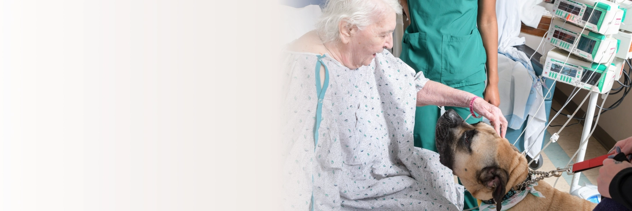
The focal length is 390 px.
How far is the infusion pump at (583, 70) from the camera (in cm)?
183.5
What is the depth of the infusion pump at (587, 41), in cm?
176.0
